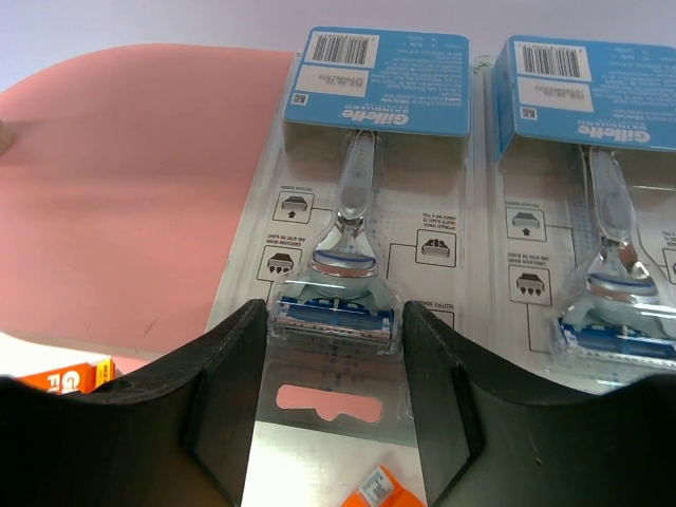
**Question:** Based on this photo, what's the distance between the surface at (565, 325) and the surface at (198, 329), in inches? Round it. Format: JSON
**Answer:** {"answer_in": 5}

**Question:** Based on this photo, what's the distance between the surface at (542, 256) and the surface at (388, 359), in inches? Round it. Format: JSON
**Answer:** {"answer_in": 3}

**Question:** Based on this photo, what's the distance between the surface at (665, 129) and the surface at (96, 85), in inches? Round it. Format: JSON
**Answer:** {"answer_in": 11}

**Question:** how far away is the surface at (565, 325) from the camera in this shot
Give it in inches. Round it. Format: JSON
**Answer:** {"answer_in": 6}

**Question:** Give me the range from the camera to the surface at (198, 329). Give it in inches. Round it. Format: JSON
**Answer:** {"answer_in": 6}

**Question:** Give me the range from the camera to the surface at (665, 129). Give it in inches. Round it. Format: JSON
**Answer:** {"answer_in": 7}

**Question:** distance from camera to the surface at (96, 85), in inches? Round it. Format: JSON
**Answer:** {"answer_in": 9}

